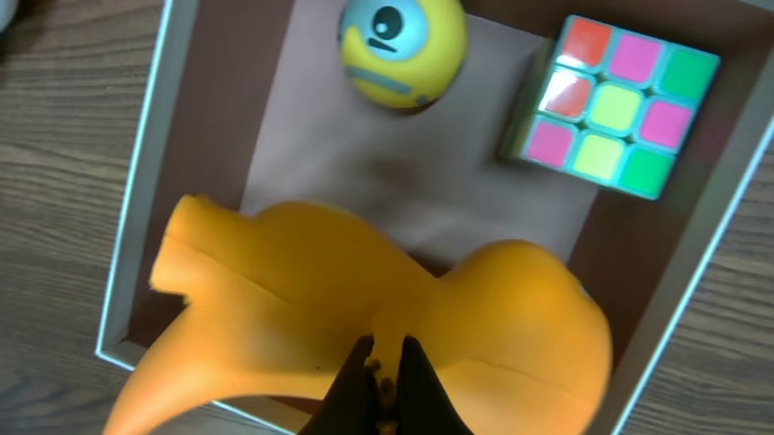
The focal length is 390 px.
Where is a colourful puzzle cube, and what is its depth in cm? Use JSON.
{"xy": [627, 80], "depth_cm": 14.6}
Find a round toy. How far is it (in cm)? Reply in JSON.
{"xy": [402, 35], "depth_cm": 15.4}
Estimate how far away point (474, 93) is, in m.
0.208
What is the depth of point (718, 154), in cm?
13.2
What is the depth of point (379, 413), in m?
0.073
